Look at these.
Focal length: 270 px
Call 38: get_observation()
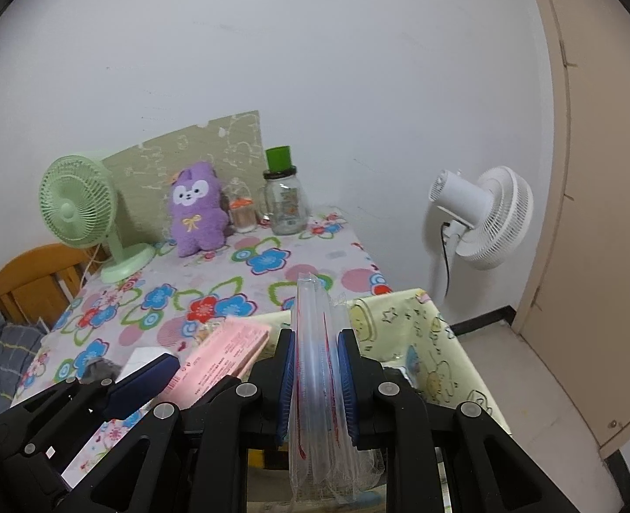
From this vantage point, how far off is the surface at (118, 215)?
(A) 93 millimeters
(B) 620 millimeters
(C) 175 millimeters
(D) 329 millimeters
B
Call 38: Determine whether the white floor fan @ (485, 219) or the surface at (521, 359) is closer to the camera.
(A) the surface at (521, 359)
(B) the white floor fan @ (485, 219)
B
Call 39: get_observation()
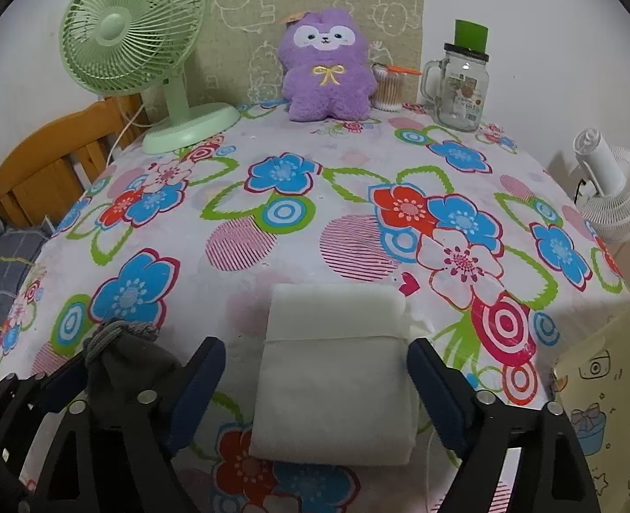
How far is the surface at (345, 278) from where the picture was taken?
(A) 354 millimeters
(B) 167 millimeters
B
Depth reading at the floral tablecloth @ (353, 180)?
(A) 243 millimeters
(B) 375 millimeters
A
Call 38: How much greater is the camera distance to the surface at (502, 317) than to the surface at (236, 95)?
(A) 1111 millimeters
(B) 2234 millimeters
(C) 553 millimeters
C
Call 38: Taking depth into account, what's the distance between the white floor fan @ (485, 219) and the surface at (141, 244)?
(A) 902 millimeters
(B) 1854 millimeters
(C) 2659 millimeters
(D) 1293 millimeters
A
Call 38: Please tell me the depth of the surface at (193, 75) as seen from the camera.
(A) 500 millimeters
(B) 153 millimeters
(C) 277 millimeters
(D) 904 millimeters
A
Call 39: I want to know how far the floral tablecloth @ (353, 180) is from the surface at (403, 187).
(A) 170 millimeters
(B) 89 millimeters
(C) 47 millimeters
C
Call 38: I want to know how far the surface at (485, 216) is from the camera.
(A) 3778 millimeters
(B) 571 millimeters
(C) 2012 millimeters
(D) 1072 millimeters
B
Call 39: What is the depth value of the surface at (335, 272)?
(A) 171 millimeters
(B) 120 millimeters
A
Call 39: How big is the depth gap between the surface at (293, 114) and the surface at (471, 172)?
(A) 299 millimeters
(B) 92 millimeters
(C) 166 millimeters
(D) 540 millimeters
B
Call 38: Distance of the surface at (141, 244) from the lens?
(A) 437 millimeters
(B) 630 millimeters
B
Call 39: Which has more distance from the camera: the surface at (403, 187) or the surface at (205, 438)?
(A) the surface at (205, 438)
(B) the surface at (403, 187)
B
